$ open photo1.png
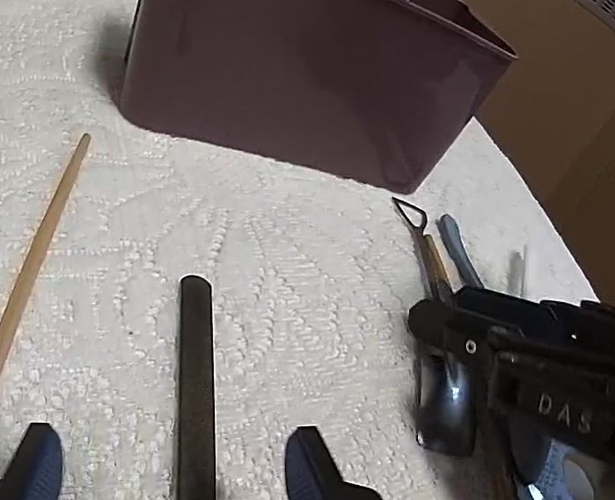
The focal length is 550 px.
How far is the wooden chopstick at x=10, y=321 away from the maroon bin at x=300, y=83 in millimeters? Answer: 166 mm
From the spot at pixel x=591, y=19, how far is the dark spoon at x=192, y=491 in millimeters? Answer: 730 mm
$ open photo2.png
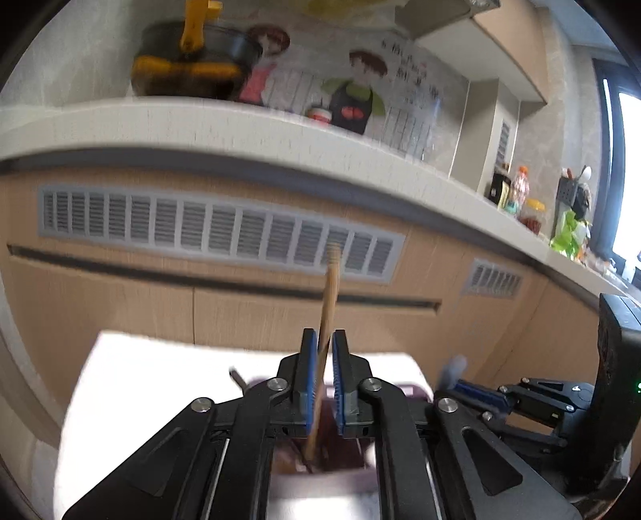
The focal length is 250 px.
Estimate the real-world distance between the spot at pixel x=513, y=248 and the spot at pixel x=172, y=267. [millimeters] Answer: 684 mm
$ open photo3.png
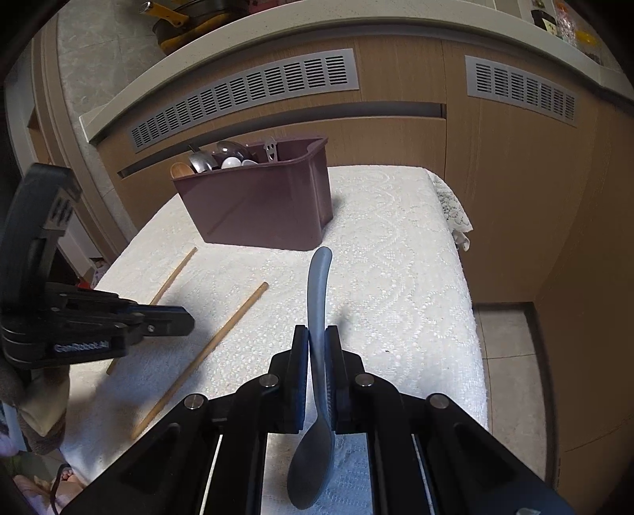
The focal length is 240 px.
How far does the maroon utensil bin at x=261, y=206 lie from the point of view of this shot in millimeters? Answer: 236 mm
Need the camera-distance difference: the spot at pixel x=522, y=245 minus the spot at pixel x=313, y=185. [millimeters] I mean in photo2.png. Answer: 136 mm
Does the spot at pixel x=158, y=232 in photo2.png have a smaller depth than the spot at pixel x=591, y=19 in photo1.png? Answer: yes
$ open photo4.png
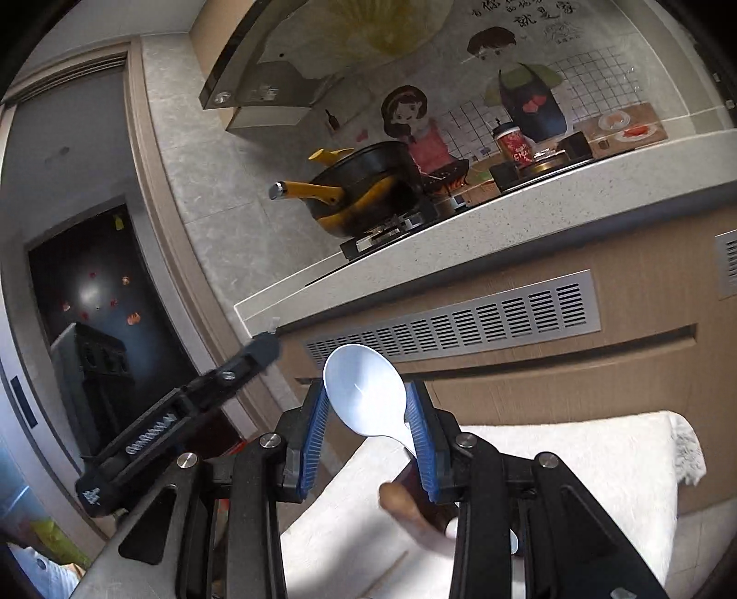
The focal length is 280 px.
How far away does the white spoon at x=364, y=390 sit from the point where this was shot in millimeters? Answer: 146 mm
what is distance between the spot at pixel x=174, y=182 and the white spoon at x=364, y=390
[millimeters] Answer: 889 mm
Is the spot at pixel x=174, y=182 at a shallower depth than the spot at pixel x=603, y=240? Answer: no
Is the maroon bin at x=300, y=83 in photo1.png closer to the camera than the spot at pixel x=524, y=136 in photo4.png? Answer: yes
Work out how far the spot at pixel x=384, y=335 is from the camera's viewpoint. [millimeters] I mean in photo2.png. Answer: 437 mm
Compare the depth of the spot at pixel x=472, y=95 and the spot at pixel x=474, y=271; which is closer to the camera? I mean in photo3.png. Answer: the spot at pixel x=472, y=95
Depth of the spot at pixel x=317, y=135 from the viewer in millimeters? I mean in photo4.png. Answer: 1009 mm
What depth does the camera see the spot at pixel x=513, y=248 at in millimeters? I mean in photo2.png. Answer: 461 mm
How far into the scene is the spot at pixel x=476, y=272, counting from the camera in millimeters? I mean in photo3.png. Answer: 544 mm
